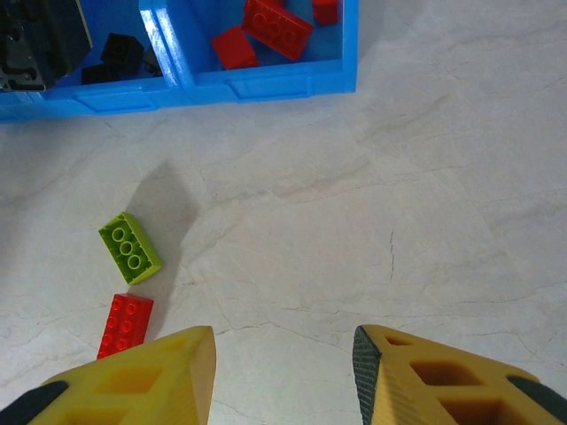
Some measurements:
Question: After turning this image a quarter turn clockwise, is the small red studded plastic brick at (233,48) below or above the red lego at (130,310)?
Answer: below

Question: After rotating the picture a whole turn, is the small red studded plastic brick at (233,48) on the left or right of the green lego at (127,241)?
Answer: right

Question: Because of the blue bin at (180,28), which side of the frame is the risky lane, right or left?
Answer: left

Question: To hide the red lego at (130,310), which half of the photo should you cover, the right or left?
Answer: left

